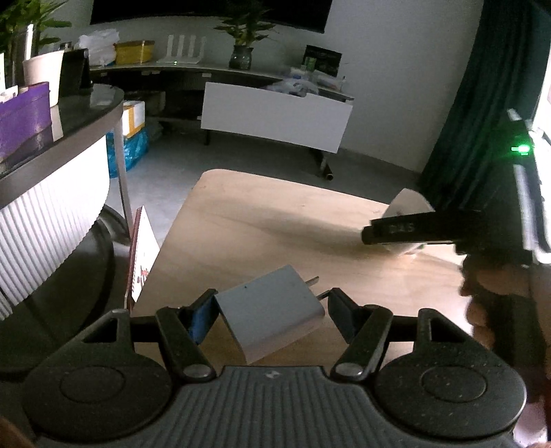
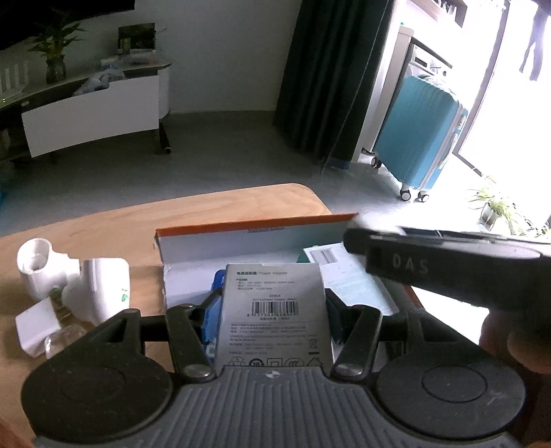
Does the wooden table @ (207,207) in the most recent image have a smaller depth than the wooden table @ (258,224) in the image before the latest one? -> no
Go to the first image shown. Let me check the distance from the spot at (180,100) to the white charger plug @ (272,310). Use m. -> 1.379
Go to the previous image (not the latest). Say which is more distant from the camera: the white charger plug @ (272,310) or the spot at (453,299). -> spot at (453,299)
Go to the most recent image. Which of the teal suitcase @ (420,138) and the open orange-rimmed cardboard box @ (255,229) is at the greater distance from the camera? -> teal suitcase
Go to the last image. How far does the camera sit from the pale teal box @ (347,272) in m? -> 0.246
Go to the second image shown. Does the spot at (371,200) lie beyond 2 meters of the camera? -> no
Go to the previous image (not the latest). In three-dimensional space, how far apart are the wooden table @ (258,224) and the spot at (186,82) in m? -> 1.104
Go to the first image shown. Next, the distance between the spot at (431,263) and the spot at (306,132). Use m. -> 0.882
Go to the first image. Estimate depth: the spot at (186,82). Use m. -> 1.016
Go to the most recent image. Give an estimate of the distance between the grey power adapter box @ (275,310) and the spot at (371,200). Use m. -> 1.139
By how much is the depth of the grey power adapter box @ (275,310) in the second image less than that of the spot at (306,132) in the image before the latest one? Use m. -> 0.899
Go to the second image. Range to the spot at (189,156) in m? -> 1.122
